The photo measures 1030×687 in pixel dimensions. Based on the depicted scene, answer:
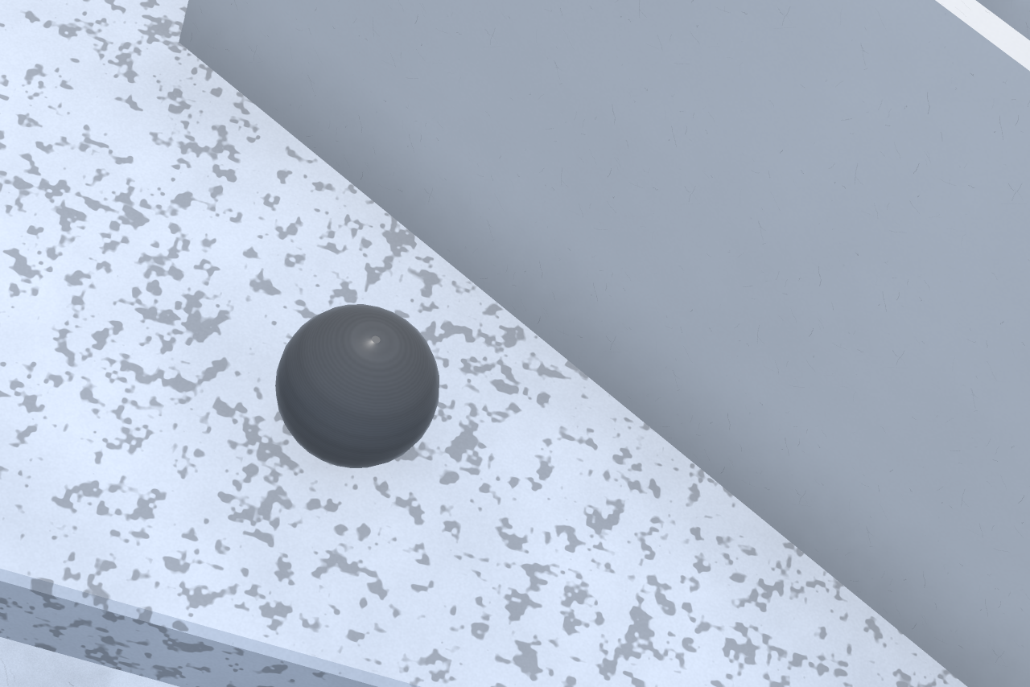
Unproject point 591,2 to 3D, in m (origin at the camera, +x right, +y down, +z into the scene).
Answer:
(0.018, -0.078, 0.542)

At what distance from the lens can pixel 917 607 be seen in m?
0.590

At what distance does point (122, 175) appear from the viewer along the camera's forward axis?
0.616m

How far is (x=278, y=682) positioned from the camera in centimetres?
55.8

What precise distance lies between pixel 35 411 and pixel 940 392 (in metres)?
0.215

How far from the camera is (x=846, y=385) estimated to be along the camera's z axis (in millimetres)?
561

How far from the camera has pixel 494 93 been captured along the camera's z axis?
58.0cm

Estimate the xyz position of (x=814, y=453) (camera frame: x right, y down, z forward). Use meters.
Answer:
(0.074, 0.027, 0.582)

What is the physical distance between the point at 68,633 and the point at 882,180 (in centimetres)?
21.6

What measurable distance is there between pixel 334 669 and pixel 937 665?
15.6 cm

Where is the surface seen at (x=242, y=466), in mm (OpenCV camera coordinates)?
(-66, 30, 575)

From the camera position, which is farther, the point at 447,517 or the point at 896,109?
the point at 447,517

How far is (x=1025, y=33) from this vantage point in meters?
0.714

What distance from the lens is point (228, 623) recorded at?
549 millimetres

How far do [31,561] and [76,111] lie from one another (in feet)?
0.450

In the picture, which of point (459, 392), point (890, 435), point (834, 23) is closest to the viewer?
point (834, 23)

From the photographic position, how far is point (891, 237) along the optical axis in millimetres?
526

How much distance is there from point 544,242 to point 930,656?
14.4 centimetres

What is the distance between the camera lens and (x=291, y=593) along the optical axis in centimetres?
55.8

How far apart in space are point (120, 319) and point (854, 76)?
0.648ft

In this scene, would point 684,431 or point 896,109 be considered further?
point 684,431

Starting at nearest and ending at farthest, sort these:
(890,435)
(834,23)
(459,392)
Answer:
(834,23)
(890,435)
(459,392)

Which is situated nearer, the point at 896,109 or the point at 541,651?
the point at 896,109
